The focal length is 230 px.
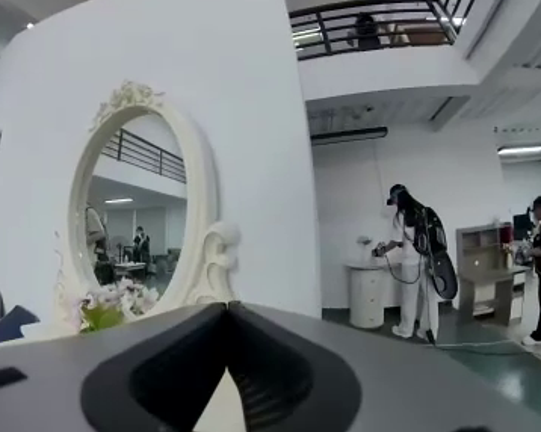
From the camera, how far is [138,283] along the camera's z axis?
20.16 inches

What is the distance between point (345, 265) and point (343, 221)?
0.56 meters

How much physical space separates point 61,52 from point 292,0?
416.1 cm

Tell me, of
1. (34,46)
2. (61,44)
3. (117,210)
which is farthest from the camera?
(34,46)

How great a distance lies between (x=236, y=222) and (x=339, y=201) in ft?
9.06

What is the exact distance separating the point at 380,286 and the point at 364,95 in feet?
6.79

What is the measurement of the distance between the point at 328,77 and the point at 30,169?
2.36 meters

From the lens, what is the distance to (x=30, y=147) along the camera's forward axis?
0.70 metres

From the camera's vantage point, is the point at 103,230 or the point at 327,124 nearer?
the point at 103,230

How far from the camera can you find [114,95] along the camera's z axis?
505 millimetres

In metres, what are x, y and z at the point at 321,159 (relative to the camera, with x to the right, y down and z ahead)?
(0.704, -0.762, 3.086)

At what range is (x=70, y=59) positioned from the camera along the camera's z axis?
687mm

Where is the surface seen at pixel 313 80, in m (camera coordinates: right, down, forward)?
(0.452, -1.276, 1.990)

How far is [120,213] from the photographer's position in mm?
548

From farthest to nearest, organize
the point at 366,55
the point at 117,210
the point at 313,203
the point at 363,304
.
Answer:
1. the point at 363,304
2. the point at 366,55
3. the point at 117,210
4. the point at 313,203

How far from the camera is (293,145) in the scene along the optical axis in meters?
0.46

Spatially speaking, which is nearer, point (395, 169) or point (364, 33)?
point (364, 33)

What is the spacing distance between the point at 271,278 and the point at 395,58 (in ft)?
7.73

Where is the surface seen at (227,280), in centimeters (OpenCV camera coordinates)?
(-8.5, 13.3, 45.7)

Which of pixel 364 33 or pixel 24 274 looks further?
pixel 364 33

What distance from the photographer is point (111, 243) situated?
547mm

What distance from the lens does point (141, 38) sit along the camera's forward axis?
577mm

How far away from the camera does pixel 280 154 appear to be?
1.518 ft
